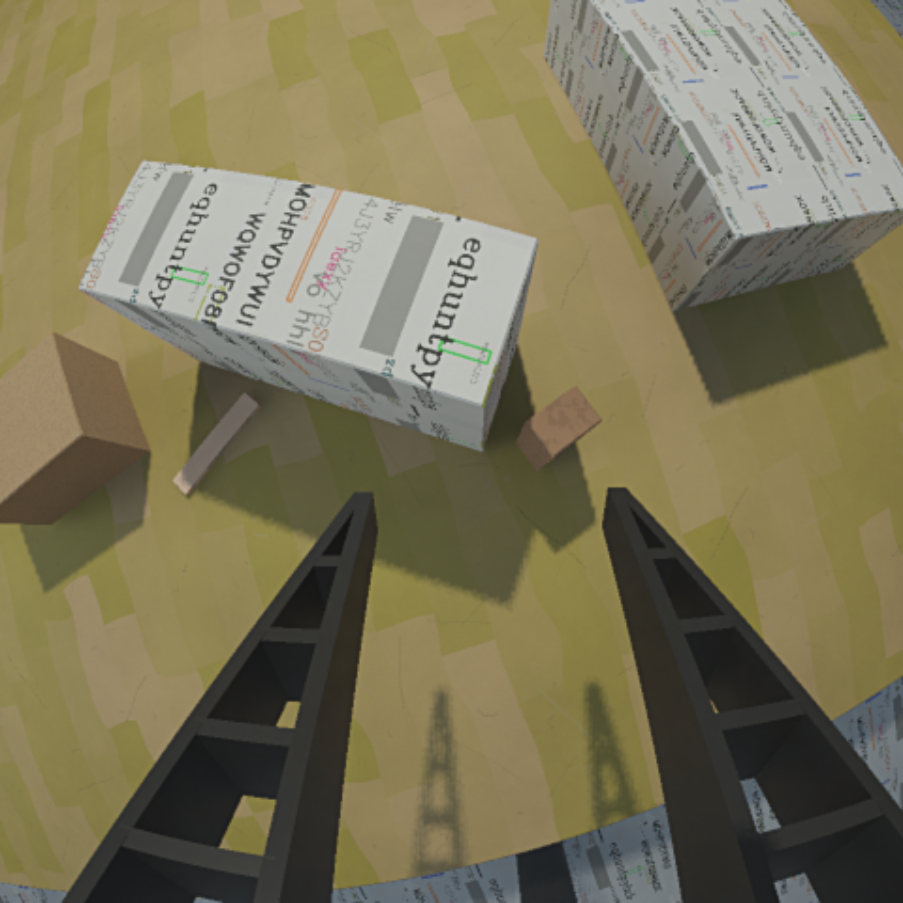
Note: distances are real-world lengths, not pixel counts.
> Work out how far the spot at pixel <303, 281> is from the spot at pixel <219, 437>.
0.14 m.
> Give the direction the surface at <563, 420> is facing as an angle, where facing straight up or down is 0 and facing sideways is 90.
0°.
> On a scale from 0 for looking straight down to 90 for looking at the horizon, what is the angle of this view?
7°.
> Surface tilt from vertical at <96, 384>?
0°.
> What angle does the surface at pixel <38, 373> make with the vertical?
90°.
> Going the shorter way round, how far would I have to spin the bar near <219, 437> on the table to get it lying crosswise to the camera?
48°.
